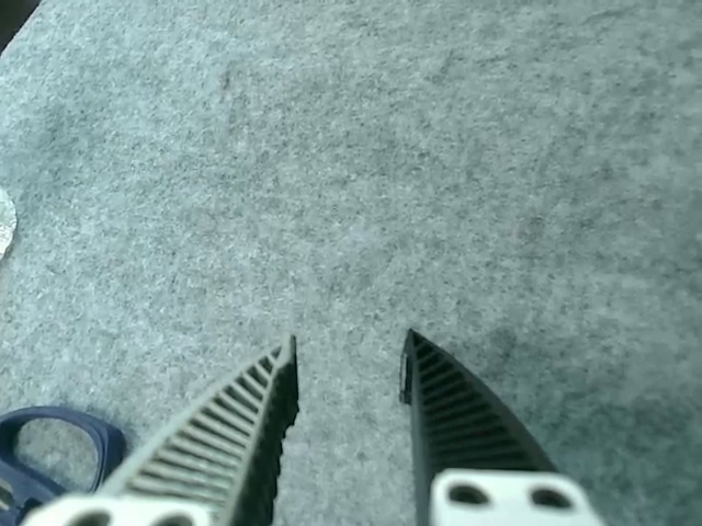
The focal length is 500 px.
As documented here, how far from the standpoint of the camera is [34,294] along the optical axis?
0.238 meters

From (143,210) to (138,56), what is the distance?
9.6 centimetres

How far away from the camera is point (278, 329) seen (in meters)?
0.187

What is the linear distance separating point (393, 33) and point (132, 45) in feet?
0.496

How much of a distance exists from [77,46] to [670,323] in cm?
32.3

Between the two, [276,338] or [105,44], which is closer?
[276,338]

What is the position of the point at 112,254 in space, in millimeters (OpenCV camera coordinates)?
(-104, -1, 229)

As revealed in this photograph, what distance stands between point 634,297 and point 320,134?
0.130m

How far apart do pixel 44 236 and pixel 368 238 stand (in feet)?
0.556

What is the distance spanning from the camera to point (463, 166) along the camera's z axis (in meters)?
0.183

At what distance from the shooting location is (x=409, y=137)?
194 millimetres

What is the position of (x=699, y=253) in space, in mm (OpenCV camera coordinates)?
(107, -1, 149)

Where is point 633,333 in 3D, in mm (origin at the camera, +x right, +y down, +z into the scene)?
(87, 23, 149)

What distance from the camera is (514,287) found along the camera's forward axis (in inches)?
6.45

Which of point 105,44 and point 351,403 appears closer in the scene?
point 351,403

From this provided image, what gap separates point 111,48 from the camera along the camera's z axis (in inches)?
11.02

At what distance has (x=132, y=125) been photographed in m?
0.253

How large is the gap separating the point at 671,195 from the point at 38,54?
338 millimetres

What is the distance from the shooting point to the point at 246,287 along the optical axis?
0.649ft

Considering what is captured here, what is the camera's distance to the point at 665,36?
6.80 inches

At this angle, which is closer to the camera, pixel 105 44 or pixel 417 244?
pixel 417 244
